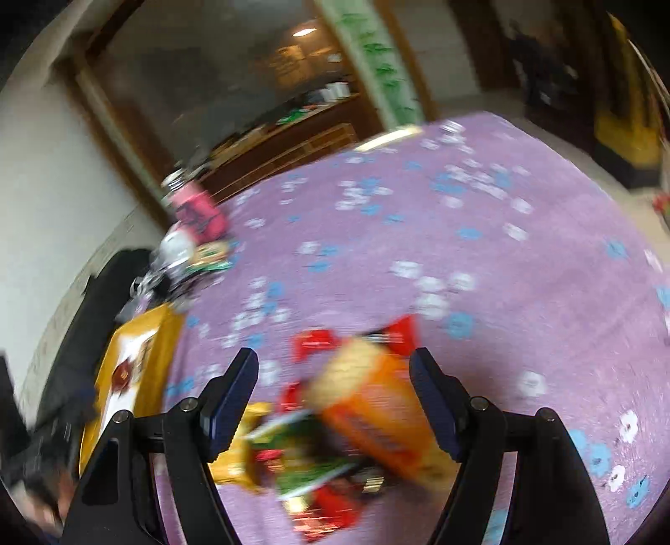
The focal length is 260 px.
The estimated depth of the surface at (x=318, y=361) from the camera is 207 mm.
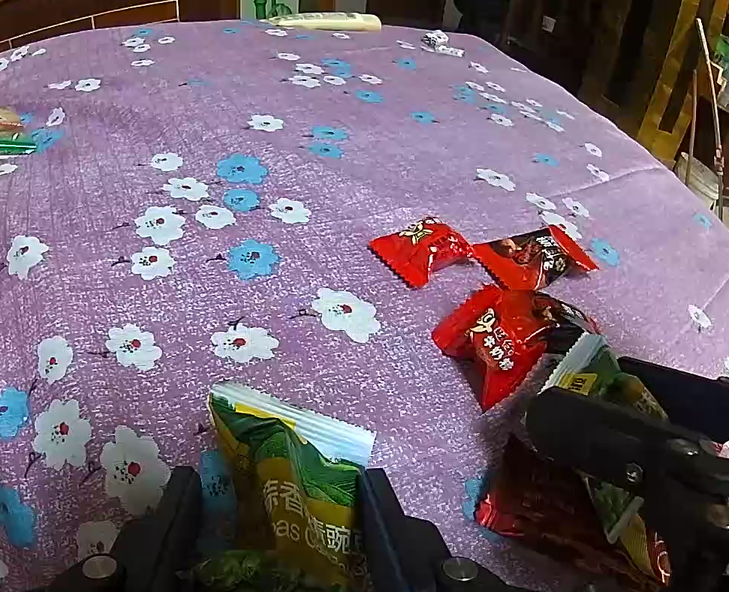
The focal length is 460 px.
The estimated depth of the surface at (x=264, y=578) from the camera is 83 mm.
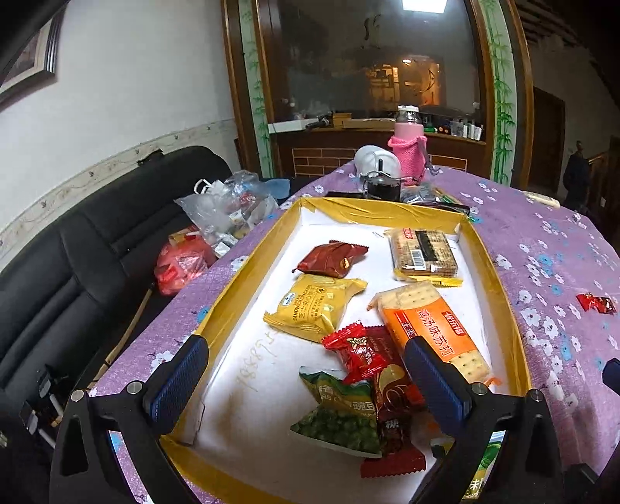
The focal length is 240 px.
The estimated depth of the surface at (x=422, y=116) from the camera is 1014 mm.
